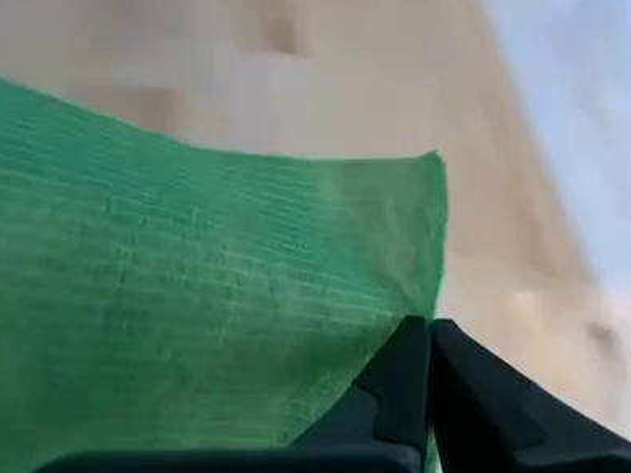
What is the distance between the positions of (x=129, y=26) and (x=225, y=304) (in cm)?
12.4

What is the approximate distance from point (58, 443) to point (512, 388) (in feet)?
0.38

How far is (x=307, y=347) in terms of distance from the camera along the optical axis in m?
0.15

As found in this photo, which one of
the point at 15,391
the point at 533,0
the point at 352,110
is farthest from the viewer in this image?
the point at 533,0

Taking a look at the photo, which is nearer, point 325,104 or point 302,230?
point 302,230

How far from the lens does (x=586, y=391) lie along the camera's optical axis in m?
0.20

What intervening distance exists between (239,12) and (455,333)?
18.0 centimetres

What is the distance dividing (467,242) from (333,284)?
79 mm

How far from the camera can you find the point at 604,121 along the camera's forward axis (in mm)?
261

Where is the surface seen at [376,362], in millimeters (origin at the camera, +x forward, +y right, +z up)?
(82, 10, -20)

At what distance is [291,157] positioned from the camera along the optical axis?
202 mm

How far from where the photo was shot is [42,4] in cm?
20.1

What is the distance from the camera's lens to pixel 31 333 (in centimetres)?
13.4

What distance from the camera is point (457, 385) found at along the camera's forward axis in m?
0.07

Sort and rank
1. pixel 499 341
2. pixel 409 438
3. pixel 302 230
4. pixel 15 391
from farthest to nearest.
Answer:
pixel 499 341 > pixel 302 230 > pixel 15 391 > pixel 409 438

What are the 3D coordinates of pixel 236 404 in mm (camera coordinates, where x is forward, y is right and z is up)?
(143, -21, -45)

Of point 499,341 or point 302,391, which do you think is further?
point 499,341

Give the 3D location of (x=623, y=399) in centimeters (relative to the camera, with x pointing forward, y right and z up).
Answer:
(20.1, 12.9, -6.8)

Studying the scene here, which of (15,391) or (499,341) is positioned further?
(499,341)

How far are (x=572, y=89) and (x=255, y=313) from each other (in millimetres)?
217

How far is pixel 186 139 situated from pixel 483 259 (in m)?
0.12

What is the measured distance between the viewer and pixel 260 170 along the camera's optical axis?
0.19 meters

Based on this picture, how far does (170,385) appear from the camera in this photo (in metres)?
0.14
